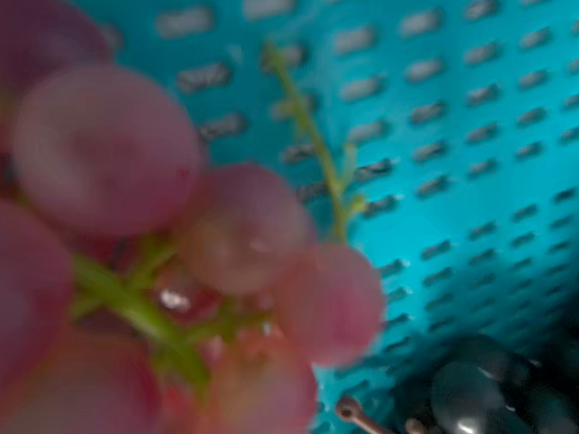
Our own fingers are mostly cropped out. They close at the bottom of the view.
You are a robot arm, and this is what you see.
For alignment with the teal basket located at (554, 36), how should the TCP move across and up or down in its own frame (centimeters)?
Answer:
Right: 5.2 centimeters, up: 8.1 centimeters.
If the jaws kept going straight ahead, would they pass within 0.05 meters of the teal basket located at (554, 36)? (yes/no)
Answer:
No
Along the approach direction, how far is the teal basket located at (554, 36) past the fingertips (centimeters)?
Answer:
3.8 centimeters.
